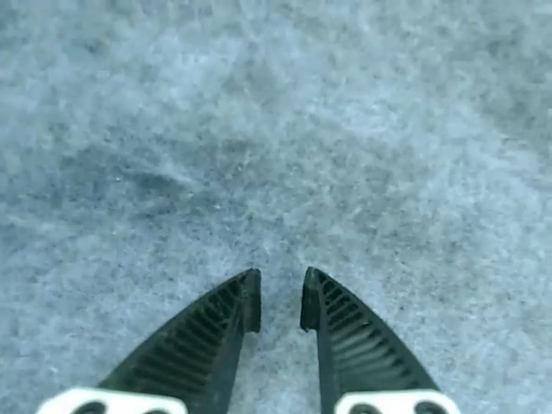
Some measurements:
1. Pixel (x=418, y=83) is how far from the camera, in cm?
13.4 centimetres
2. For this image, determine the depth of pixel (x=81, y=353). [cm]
11.5 centimetres
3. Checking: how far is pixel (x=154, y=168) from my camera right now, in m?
0.115 metres
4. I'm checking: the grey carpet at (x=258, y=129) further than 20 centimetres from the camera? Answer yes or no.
No
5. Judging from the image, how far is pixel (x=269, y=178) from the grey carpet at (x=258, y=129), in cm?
1.5 centimetres
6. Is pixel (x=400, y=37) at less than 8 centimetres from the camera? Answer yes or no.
No
